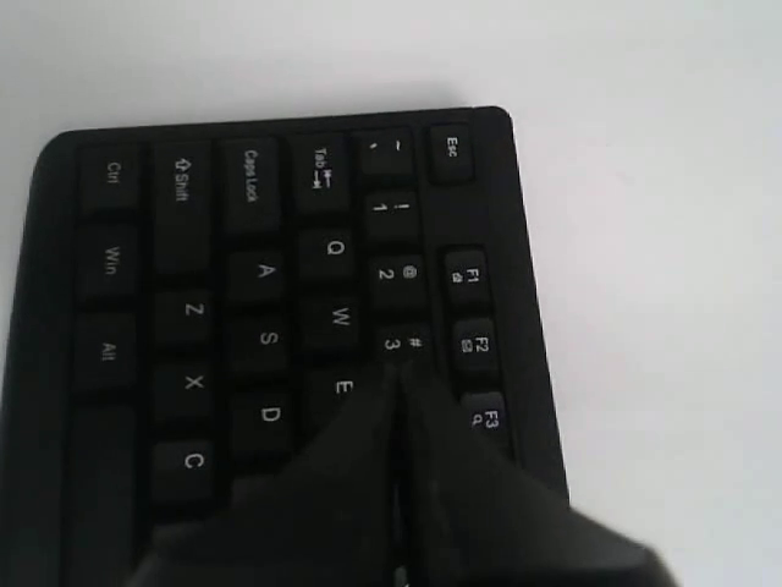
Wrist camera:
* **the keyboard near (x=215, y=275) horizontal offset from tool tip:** left 1.9 inches
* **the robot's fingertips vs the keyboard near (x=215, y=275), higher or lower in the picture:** lower
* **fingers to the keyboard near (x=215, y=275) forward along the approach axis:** 2.0 inches
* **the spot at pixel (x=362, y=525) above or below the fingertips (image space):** below
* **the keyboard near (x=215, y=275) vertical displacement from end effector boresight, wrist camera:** up 0.6 inches
